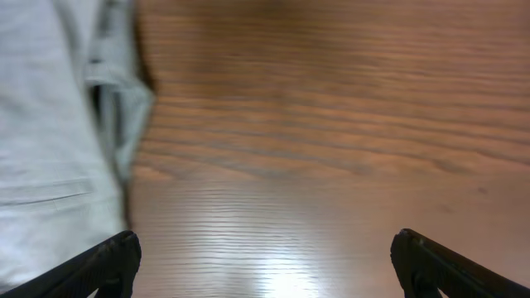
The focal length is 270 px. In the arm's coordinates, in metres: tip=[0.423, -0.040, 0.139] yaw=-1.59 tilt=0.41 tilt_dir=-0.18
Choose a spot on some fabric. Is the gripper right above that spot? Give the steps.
Fabric: at (76, 98)
Spot straight below the gripper: (255, 178)
Gap right in the image: about -0.127 m
Gap up in the image: about 0.064 m
Image right, in the arm's axes = (cos(yaw), sin(yaw)) = (cos(-1.59), sin(-1.59)) = (-0.019, -1.000)
Image up, in the arm's axes = (-sin(yaw), cos(yaw)) = (1.000, -0.019)
Move = gap right * image right + gap up * image up = -0.127 * (-0.019, -1.000) + 0.064 * (1.000, -0.019) = (0.066, 0.126) m
Goal = tip + move = (0.423, -0.040) + (0.066, 0.126) = (0.489, 0.086) m
Length of the move = sqrt(0.066^2 + 0.126^2) = 0.142 m
Lined up (within 0.02 m)? 0.142 >= 0.02, so no
